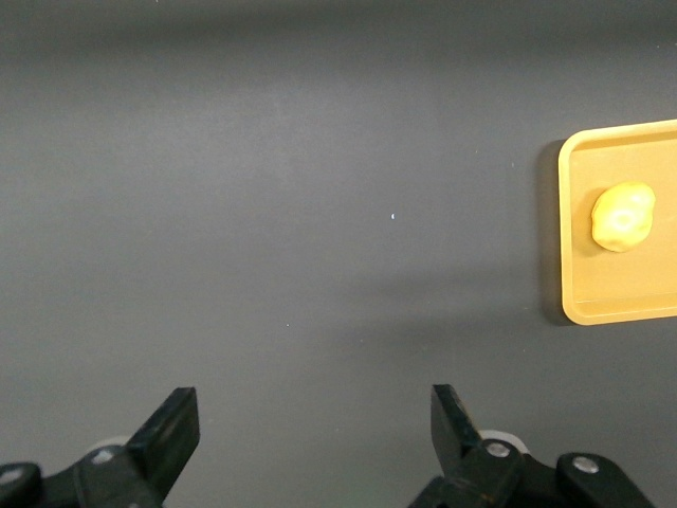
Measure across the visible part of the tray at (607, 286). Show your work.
Actual size ≈ 26.4 cm
Edge pixels: (617, 127), (621, 321)
Apparent size = √((621 − 617)² + (321 − 127)²) = 194 px
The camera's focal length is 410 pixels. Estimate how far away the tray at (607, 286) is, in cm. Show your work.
Depth = focal length × actual size / apparent size = 410 × 26.4 / 194 = 55.8 cm
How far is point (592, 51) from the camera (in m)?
0.534
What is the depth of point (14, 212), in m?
0.583
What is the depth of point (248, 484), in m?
0.655
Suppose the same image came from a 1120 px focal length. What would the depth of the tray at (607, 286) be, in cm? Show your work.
Depth = focal length × actual size / apparent size = 1120 × 26.4 / 194 = 152.4 cm
